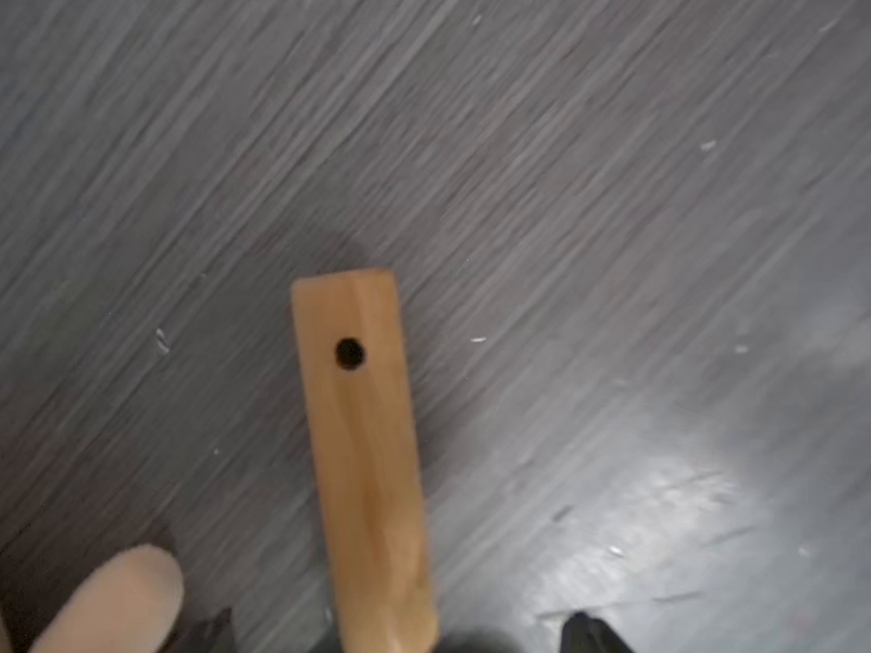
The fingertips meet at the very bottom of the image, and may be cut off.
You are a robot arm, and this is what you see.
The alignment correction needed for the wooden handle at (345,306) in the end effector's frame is 0.8 centimetres left and 5.1 centimetres up.
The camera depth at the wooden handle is 9.8 centimetres.
